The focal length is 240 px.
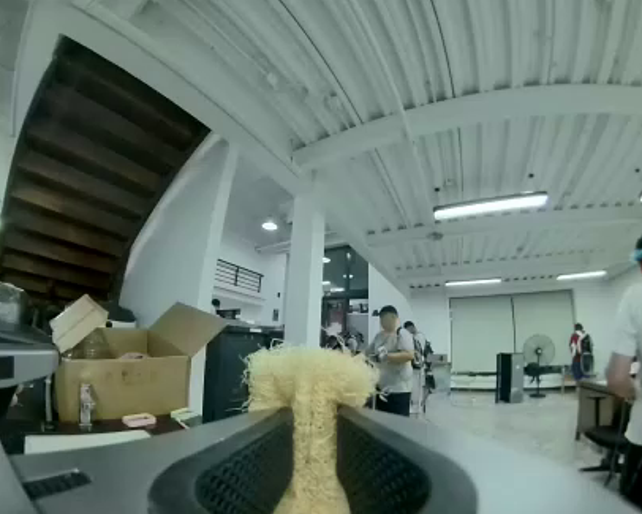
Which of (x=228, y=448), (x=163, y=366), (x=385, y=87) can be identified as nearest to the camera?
(x=228, y=448)

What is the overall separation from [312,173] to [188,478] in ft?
8.08

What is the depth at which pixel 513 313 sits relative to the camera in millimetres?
4132

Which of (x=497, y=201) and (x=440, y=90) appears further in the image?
(x=497, y=201)

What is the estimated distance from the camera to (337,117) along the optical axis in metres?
1.83

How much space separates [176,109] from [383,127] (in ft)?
5.13

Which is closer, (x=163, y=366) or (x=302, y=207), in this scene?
(x=163, y=366)

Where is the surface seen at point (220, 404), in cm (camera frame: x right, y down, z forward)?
(-68.6, 97.9, 134.8)

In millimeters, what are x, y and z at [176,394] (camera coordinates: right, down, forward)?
(-660, 603, 863)

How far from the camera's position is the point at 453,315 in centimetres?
461.0

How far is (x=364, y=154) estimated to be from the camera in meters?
2.21

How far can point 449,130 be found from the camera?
1.80 meters

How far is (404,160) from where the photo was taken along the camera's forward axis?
222.4cm

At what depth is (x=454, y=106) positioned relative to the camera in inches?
58.88

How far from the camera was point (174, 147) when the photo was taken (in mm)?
1757

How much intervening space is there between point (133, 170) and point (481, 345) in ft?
19.88

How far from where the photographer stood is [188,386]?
92.2 centimetres

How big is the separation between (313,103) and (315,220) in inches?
38.91

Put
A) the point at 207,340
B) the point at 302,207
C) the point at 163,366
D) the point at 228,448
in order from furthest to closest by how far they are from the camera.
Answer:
the point at 302,207
the point at 207,340
the point at 163,366
the point at 228,448

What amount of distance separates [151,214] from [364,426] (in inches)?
97.90

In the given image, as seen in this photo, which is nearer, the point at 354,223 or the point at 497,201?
the point at 497,201

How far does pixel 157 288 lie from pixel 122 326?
1.322 ft

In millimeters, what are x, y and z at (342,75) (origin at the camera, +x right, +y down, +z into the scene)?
(147, -1249, 1475)
